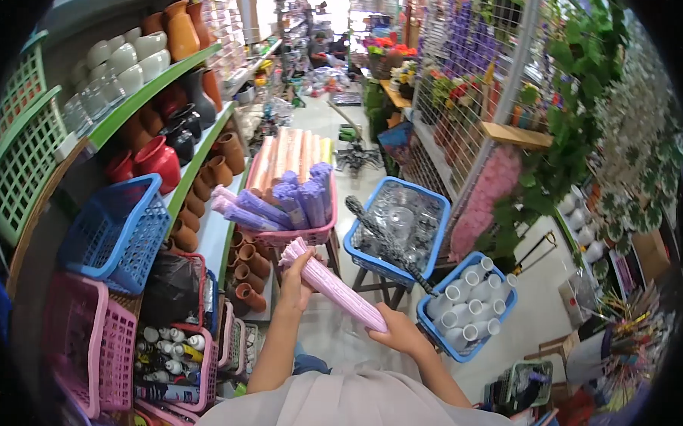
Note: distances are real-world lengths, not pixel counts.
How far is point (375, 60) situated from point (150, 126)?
206.0 cm

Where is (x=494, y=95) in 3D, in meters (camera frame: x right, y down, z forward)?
(0.572, -0.439, 0.649)

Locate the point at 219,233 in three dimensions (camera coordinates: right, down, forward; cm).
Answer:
(-54.9, 9.1, 94.9)

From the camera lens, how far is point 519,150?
0.62 meters

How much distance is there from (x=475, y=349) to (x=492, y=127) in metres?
0.78

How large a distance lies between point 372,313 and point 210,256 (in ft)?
2.61

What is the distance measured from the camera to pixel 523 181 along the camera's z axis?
0.63 m

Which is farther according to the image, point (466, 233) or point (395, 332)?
point (466, 233)

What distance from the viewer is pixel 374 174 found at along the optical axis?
82.84 inches

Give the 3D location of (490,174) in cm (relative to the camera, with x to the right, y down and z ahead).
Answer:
(56.3, -14.7, 74.0)

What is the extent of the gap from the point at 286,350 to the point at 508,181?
34.10 inches

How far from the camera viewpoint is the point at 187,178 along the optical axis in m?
0.66

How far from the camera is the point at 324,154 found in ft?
2.77

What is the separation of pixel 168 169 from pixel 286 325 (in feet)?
1.87

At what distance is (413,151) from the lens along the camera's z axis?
1.56 m

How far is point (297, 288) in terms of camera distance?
15.35 inches

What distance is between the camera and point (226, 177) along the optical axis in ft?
3.69

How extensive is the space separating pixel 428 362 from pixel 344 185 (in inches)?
73.20

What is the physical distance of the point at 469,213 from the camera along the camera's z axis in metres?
0.86

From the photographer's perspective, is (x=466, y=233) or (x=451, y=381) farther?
(x=466, y=233)
